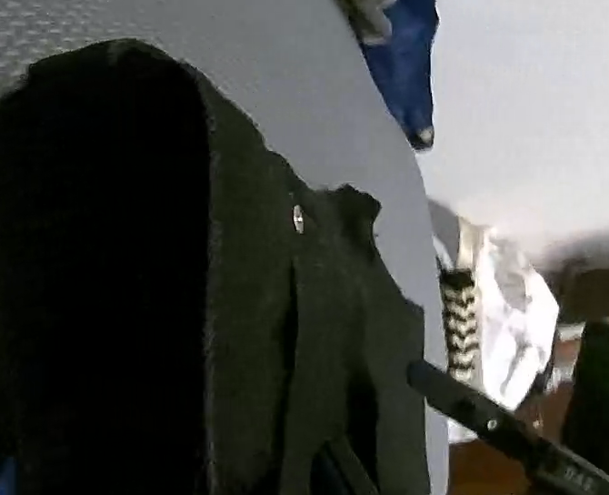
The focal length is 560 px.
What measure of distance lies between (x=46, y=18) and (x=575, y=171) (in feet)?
4.418

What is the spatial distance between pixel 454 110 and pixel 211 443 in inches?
40.30

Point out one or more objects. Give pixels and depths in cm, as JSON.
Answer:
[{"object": "pants", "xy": [104, 322], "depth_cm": 10.4}]

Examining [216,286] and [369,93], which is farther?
[369,93]

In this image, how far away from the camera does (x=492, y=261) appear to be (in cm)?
160.4

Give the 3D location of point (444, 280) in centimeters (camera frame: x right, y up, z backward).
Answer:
(33.3, -7.2, -129.9)

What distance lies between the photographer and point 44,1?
0.437 ft

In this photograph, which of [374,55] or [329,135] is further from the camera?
[374,55]

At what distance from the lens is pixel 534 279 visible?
65.35 inches

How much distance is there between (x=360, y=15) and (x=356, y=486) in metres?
0.640

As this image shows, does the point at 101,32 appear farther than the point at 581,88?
No

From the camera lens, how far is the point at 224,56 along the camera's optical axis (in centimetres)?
25.0

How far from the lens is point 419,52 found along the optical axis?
72.4 centimetres

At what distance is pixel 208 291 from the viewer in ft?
0.324

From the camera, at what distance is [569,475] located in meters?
0.253

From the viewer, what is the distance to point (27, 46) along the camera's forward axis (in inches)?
4.90

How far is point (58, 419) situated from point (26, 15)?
0.339 ft

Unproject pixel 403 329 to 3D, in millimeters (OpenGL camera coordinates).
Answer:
(87, -69, -479)
